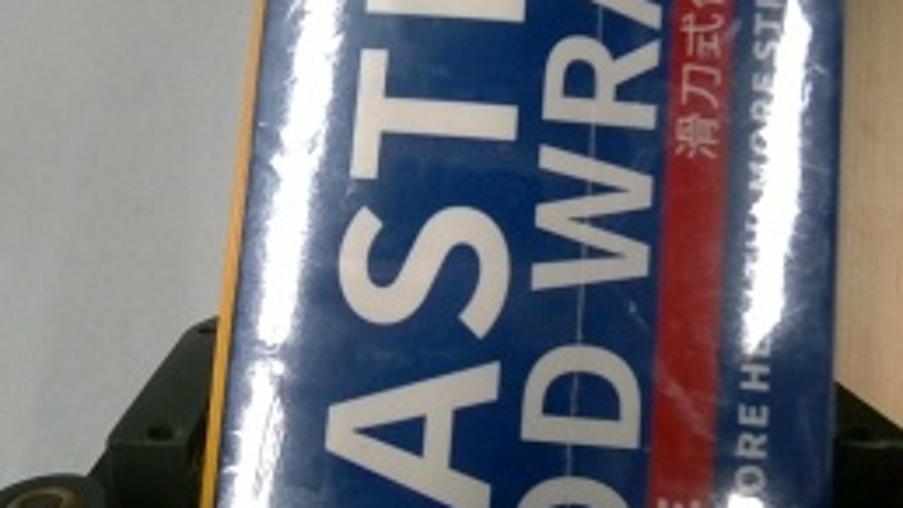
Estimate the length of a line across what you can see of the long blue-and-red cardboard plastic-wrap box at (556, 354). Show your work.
Real span ~ 5.4 cm
Edge pixels: (220, 346), (829, 361)
Span in pixels = sqrt((829 - 220)**2 + (361 - 346)**2) = 609 px
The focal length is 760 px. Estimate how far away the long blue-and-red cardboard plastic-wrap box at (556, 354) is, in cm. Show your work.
Distance from the camera = focal length * real span / span in pixels = 760 * 5.4 / 609 = 6.7 cm
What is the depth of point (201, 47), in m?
0.170
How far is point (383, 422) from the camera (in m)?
0.068
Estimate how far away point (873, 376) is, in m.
0.172
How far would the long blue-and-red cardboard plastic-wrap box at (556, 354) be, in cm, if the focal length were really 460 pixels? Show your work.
Distance from the camera = focal length * real span / span in pixels = 460 * 5.4 / 609 = 4.1 cm
